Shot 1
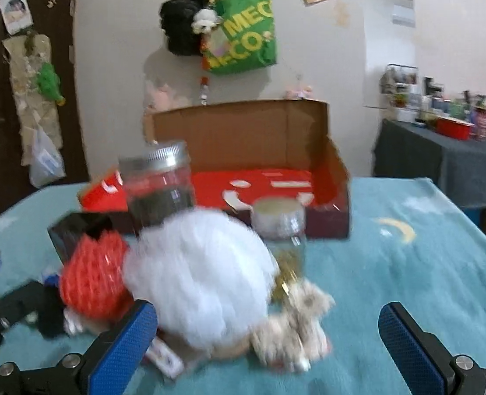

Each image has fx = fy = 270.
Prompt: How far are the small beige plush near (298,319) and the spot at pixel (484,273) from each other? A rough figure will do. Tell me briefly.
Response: Best guess: 22 centimeters.

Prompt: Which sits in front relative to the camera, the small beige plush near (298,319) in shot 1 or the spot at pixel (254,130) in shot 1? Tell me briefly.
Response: The small beige plush near (298,319) in shot 1 is nearer the lens.

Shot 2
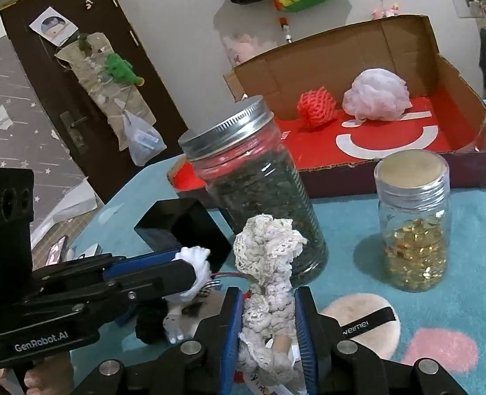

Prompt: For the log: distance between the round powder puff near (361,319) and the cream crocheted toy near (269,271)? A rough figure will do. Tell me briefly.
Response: Looks like 7 centimeters.

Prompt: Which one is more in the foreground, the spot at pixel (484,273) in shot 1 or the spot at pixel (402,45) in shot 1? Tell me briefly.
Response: Closer: the spot at pixel (484,273) in shot 1

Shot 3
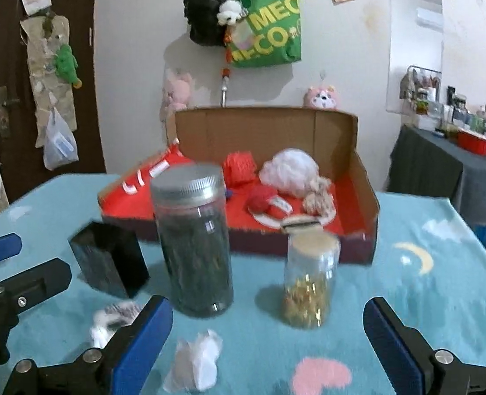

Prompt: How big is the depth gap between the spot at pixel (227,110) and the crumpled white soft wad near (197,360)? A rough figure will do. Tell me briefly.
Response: 35 centimeters farther.

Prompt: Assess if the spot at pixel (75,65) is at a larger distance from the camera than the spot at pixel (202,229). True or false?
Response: true

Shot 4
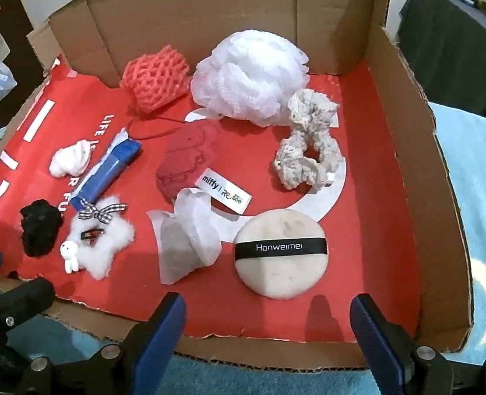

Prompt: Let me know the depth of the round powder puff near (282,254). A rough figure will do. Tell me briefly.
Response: Close to 15 centimeters.

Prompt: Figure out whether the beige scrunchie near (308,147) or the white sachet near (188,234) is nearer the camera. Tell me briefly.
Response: The white sachet is the nearer one.

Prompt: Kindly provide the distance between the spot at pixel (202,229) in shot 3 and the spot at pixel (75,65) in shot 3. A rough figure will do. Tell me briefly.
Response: Around 160 centimeters.

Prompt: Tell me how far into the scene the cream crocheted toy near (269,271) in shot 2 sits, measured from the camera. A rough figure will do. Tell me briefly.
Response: 11 centimeters from the camera.

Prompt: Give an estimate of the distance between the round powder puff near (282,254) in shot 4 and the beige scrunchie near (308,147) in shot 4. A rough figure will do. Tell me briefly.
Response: Around 8 centimeters.

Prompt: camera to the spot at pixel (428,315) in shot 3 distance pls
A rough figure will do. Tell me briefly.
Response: Roughly 20 centimeters.

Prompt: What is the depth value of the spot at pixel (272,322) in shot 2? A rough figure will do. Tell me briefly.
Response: The camera is 10 centimeters from the spot at pixel (272,322) in shot 2.

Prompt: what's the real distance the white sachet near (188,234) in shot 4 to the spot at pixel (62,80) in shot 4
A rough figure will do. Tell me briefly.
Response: I get 28 centimeters.

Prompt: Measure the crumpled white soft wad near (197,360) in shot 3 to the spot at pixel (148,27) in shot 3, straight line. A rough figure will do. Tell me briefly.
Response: Approximately 167 centimeters.

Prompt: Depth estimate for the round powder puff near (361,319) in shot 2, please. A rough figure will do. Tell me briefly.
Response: 13 centimeters, roughly.

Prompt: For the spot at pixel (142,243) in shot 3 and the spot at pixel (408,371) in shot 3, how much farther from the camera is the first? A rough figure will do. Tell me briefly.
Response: It's 28 centimeters deeper.

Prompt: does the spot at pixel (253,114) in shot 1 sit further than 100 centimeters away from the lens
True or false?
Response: false

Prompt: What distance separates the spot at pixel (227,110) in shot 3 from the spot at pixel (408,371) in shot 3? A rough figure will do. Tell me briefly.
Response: About 50 centimeters, straight-line.

